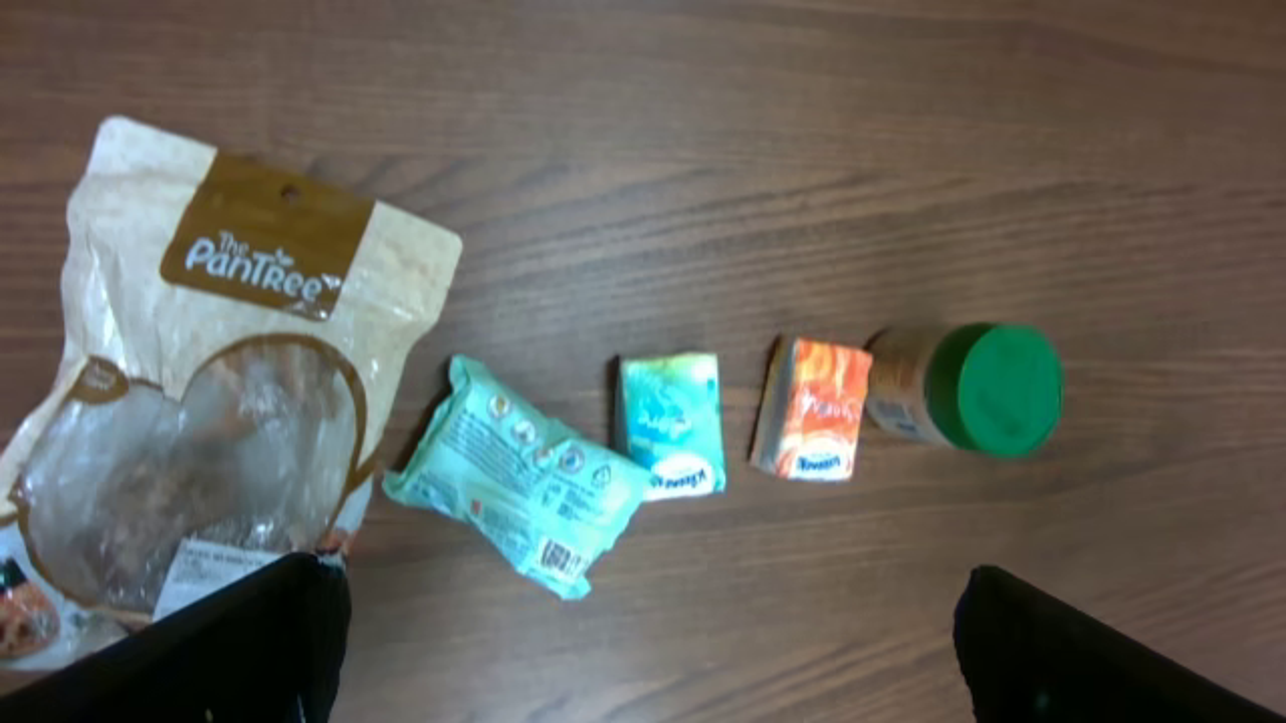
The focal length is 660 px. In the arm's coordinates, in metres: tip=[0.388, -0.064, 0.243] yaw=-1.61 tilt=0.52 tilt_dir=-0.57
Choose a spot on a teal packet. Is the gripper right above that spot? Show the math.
Teal packet: at (507, 470)
Where the gripper would land: (510, 428)
Offset right in the image ≈ 0.000 m
Offset up in the image ≈ -0.021 m
Image right, in the arm's axes = (cos(yaw), sin(yaw)) = (cos(-1.61), sin(-1.61)) = (-0.039, -0.999)
Image up, in the arm's axes = (-sin(yaw), cos(yaw)) = (0.999, -0.039)
Move = offset right × image right + offset up × image up = 0.000 × (-0.039, -0.999) + (-0.021) × (0.999, -0.039) = (-0.021, 0.001) m
Target = tip + move = (0.388, -0.064) + (-0.021, 0.001) = (0.367, -0.063) m
Length of the move = √((-0.021)² + 0.001²) = 0.021 m
Lined up (within 0.02 m)? 0.021 ≥ 0.02, so no
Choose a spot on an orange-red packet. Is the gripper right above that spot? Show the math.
Orange-red packet: at (814, 390)
Where the gripper would land: (510, 428)
Offset right in the image ≈ 0.160 m
Offset up in the image ≈ 0.018 m
Image right, in the arm's axes = (cos(yaw), sin(yaw)) = (cos(-1.61), sin(-1.61)) = (-0.039, -0.999)
Image up, in the arm's axes = (-sin(yaw), cos(yaw)) = (0.999, -0.039)
Move = offset right × image right + offset up × image up = 0.160 × (-0.039, -0.999) + 0.018 × (0.999, -0.039) = (0.012, -0.161) m
Target = tip + move = (0.388, -0.064) + (0.012, -0.161) = (0.400, -0.225) m
Length of the move = √(0.012² + (-0.161)²) = 0.161 m
Lined up (within 0.02 m)? 0.161 ≥ 0.02, so no
